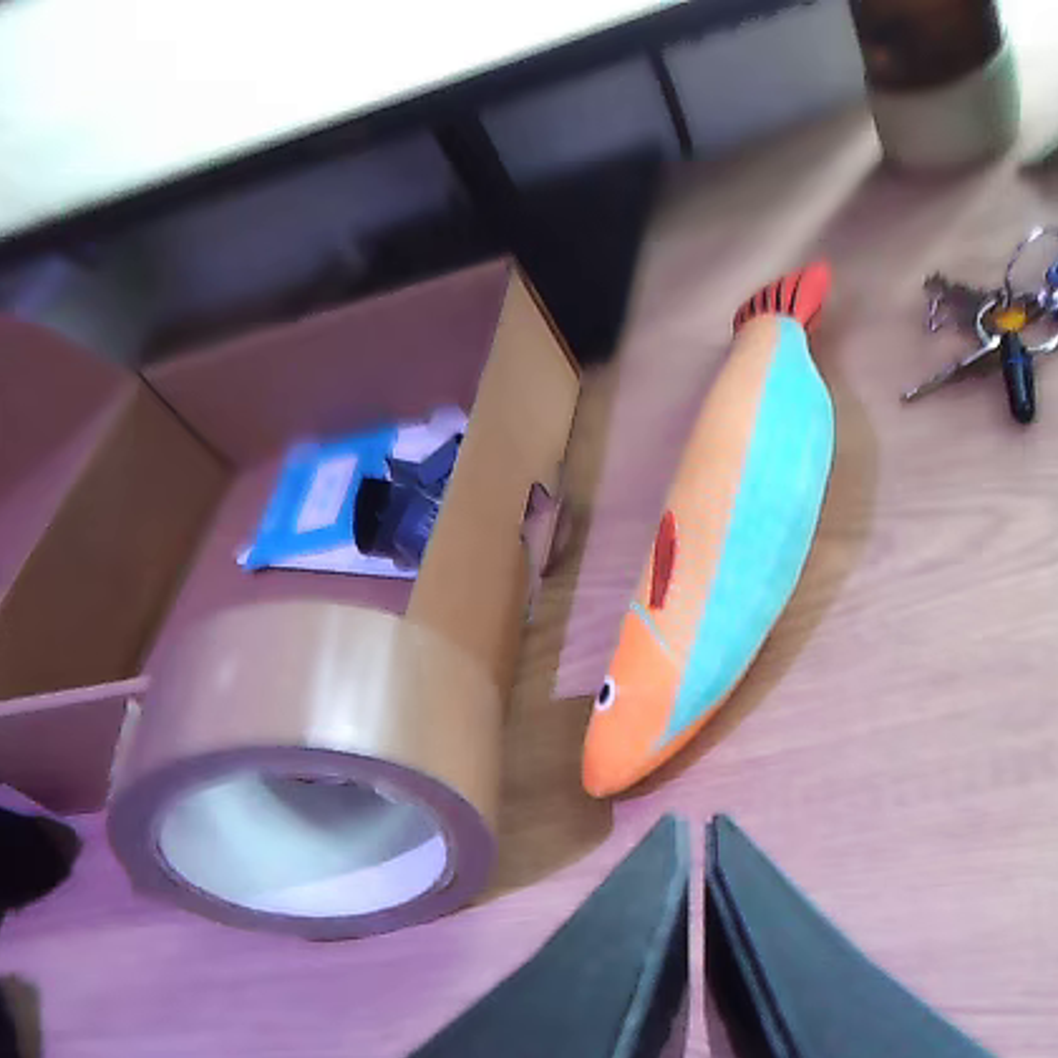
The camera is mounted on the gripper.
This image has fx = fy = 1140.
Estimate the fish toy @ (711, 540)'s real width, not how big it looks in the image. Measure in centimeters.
Looks like 4.9 cm.
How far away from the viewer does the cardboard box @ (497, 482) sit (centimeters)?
Its depth is about 42.8 cm.
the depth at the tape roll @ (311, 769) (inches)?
Roughly 11.9 in from the viewpoint.
